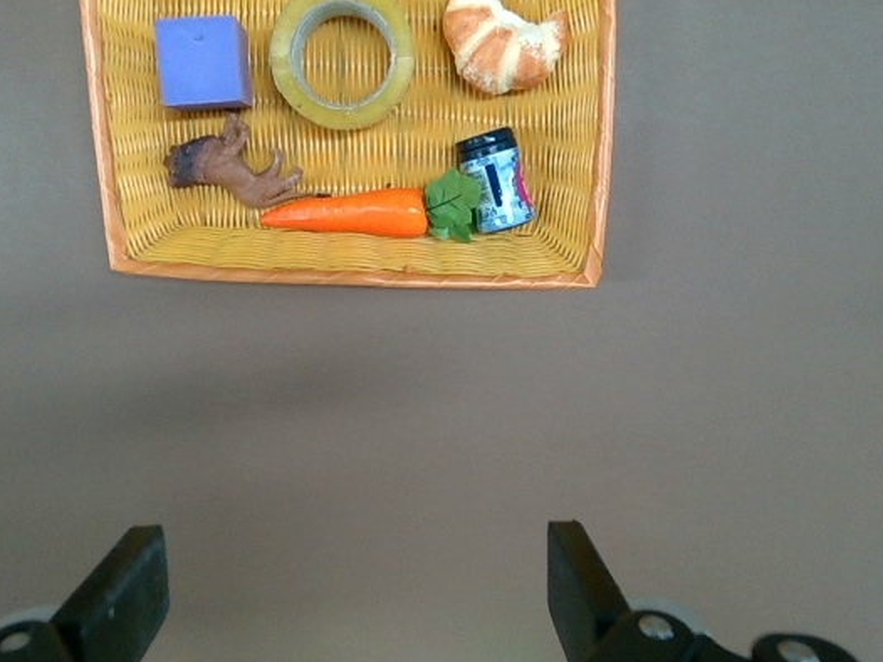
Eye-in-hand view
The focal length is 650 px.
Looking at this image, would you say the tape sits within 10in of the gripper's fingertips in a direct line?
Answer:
no
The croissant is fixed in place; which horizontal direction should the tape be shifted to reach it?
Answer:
right
